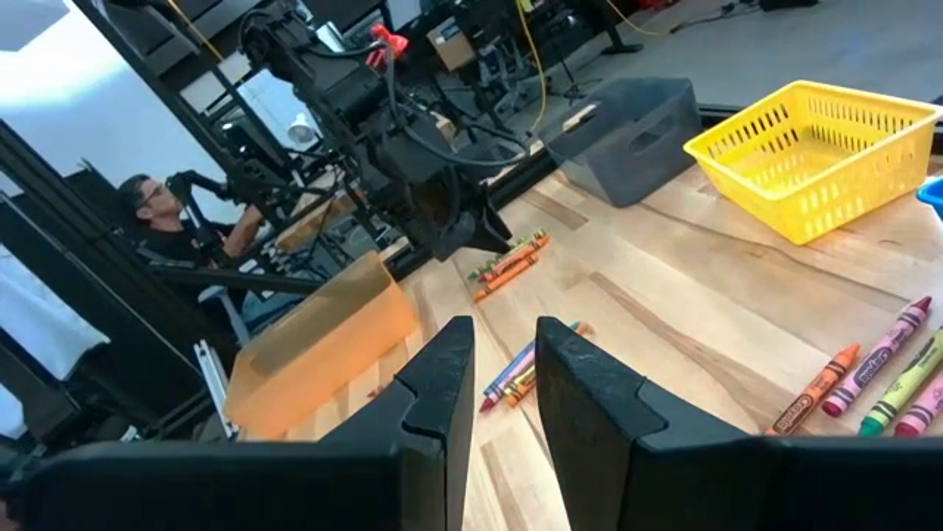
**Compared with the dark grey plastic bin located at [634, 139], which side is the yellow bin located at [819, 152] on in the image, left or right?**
Right.

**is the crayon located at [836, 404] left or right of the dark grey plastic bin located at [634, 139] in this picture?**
Right.

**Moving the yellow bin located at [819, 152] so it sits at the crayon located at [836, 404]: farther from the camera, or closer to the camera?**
Closer.

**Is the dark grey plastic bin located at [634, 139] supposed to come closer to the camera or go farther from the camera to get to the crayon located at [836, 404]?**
Closer.

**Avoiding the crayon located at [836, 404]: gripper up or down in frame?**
Up.

